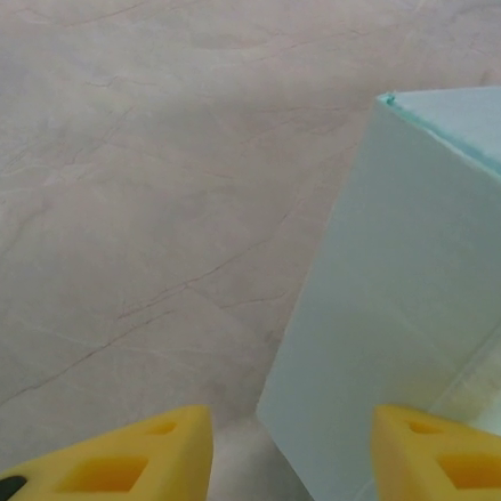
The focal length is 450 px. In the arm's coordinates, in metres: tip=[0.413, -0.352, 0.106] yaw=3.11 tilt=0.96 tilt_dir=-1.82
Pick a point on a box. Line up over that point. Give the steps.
Box: pixel (420, 293)
Spot straight below the gripper: (222, 454)
Gap right in the image ≈ 0.016 m
Gap up in the image ≈ 0.021 m
Image right, in the arm's axes = (cos(yaw), sin(yaw)) = (cos(3.11), sin(3.11)) = (-1.000, 0.032)
Image up, in the arm's axes = (-sin(yaw), cos(yaw)) = (-0.032, -1.000)
Move = gap right · image right + gap up · image up = 0.016 · (-1.000, 0.032) + 0.021 · (-0.032, -1.000) = (-0.017, -0.020) m
New position = tip + move = (0.413, -0.352) + (-0.017, -0.020) = (0.396, -0.372) m
Length of the move = √((-0.017)² + (-0.020)²) = 0.026 m
Lined up to begin with (within 0.02 m)? 0.026 ≥ 0.02, so no
